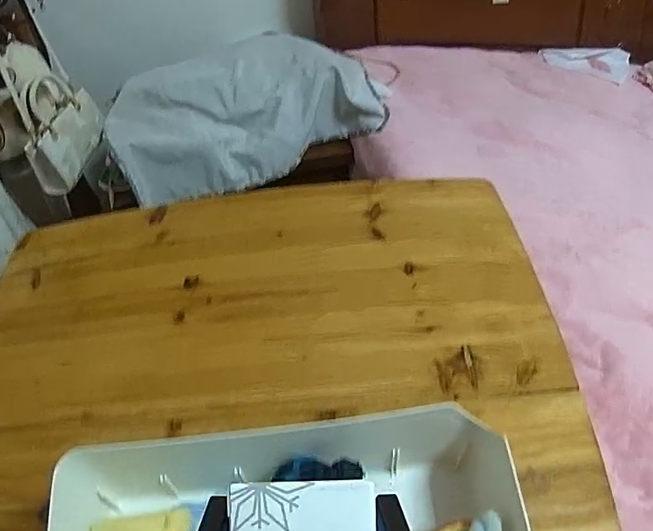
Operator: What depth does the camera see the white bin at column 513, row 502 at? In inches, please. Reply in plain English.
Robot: Along the camera's viewing axis, the white bin at column 513, row 502 is 10.9 inches out.
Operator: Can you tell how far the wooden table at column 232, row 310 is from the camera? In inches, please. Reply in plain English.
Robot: From the viewpoint of this photo, the wooden table at column 232, row 310 is 19.9 inches away.
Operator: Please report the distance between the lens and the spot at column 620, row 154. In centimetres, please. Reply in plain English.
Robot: In camera coordinates, the spot at column 620, row 154 has a depth of 93.1 centimetres.
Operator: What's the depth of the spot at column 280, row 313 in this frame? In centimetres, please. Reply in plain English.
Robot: The spot at column 280, row 313 has a depth from the camera of 49.7 centimetres.
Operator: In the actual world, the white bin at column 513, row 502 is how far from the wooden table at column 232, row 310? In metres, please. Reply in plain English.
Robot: distance from the white bin at column 513, row 502 to the wooden table at column 232, row 310 is roughly 0.328 metres
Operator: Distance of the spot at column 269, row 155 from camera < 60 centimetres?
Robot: No.
